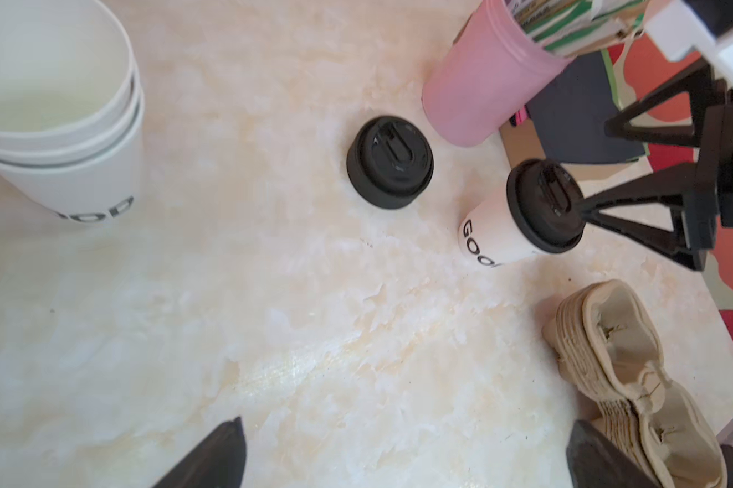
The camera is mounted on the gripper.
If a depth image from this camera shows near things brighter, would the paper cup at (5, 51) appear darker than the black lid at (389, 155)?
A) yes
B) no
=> B) no
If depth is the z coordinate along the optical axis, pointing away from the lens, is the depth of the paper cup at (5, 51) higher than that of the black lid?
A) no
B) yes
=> A) no
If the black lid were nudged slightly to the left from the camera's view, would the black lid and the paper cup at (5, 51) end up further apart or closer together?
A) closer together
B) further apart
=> A) closer together
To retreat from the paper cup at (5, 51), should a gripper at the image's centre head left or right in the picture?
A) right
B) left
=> A) right
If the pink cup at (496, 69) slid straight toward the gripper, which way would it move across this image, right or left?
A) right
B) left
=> B) left
